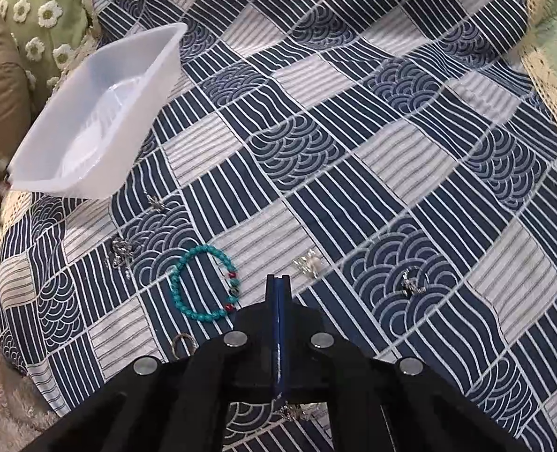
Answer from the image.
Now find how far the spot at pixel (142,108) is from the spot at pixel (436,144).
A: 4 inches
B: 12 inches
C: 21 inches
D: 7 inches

B

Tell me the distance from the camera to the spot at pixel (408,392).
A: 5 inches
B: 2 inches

B

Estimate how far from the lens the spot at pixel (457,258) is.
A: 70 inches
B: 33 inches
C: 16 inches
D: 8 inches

D

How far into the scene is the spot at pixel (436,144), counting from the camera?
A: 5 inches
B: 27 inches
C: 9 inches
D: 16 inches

C

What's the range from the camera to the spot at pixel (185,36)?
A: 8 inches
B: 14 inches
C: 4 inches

B

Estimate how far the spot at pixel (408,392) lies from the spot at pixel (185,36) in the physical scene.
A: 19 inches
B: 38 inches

A

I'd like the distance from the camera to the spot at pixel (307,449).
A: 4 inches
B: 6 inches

B

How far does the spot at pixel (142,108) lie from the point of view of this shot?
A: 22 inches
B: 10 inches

B

